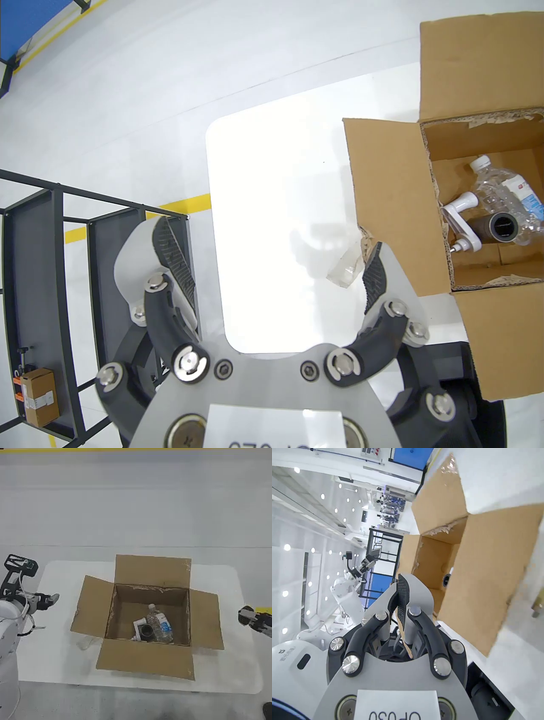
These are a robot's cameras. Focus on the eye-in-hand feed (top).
**Out of the point at (90, 41) and the dark metal rack located at (47, 264), which is closer in?
Options: the dark metal rack located at (47, 264) | the point at (90, 41)**
the dark metal rack located at (47, 264)

**Out of the point at (362, 104) and the point at (214, 71), which is closer in?
Options: the point at (214, 71) | the point at (362, 104)**
the point at (362, 104)

**Out of the point at (155, 161) and the point at (49, 212), which is closer in?
Options: the point at (155, 161) | the point at (49, 212)**
the point at (49, 212)

**Out of the point at (181, 98) and the point at (83, 138), which is closer in?
Options: the point at (181, 98) | the point at (83, 138)**
the point at (181, 98)

**Estimate, in the real 3D scene, the distance from the point at (181, 98) to the dark metal rack located at (47, 264).
Options: 1.27 m | 2.25 m | 0.40 m | 0.72 m**
1.27 m

